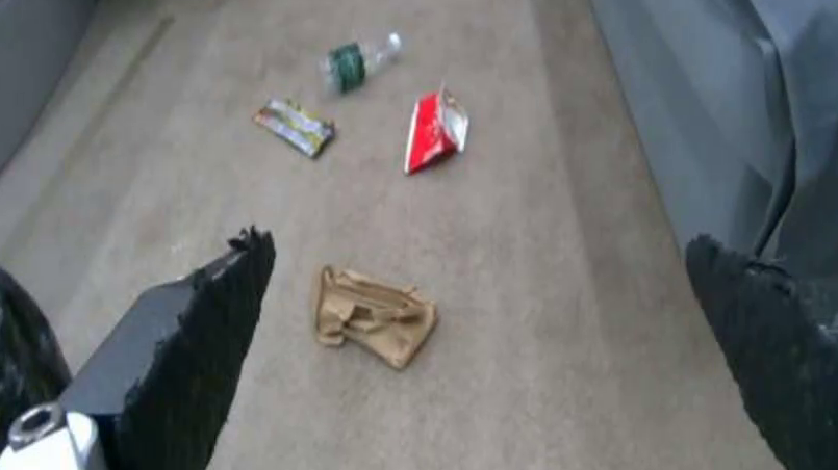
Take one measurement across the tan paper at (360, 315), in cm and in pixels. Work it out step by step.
Real size ≈ 15.1 cm
Edge pixels: (315, 304), (429, 334)
Apparent size = sqrt((429 - 315)^2 + (334 - 304)^2) = 118 px
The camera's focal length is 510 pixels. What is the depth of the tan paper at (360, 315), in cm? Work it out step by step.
Depth = focal length * real size / apparent size = 510 * 15.1 / 118 = 65.3 cm
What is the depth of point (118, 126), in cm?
107.4
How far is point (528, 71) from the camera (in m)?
0.98
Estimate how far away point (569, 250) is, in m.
0.70
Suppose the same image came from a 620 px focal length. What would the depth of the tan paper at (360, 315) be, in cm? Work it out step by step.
Depth = focal length * real size / apparent size = 620 * 15.1 / 118 = 79.3 cm
